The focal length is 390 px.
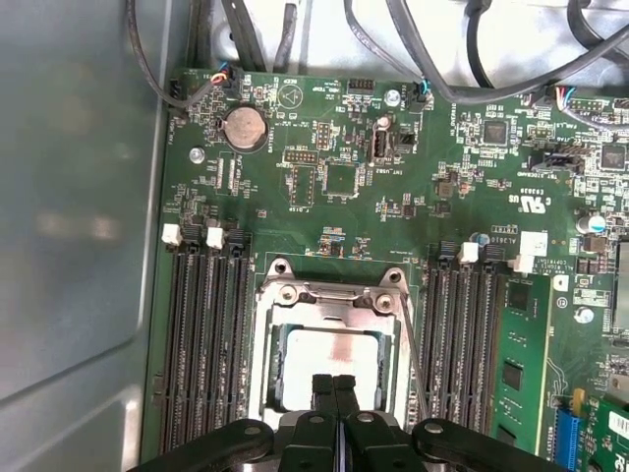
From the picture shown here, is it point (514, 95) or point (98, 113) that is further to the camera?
point (514, 95)

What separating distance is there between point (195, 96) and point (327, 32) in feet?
0.27

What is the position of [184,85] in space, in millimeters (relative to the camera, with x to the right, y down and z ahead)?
(-64, -78, 194)

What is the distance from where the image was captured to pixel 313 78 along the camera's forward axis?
19.4cm

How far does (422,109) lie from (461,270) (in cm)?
8.1

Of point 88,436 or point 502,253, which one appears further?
point 502,253

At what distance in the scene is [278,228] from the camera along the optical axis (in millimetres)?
193

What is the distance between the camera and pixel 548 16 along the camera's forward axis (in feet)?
0.67

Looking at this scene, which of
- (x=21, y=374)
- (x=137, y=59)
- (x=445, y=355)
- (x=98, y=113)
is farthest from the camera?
(x=445, y=355)

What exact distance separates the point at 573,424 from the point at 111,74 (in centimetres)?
24.8

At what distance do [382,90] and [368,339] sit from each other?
4.77 inches

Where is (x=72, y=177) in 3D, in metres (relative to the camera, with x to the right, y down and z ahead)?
(-0.081, -0.021, 0.131)

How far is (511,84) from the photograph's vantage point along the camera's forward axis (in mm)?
204

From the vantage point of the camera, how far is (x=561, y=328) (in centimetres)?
18.8

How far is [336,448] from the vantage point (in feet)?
0.35

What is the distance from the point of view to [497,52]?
20.4 cm

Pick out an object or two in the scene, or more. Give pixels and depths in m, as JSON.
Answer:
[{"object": "round silver battery", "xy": [245, 128], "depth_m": 0.188}]

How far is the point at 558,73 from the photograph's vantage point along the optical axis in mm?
178
